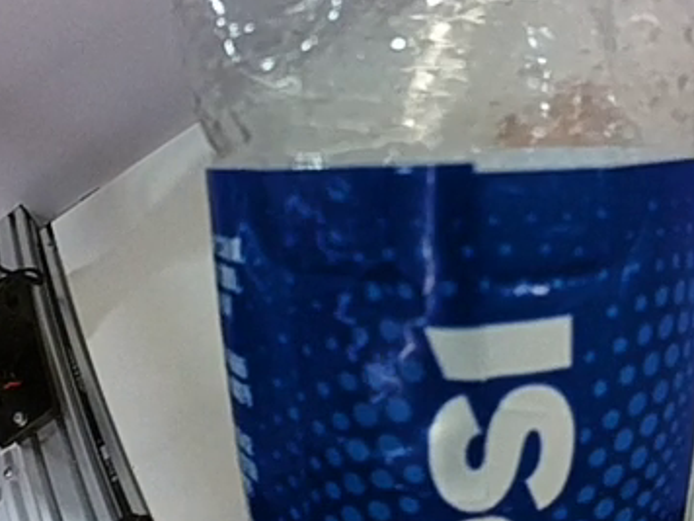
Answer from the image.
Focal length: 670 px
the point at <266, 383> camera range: 2.4 inches
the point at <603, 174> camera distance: 1.9 inches
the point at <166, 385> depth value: 19.8 inches
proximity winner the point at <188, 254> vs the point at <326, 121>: The point at <326, 121>
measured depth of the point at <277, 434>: 2.4 inches
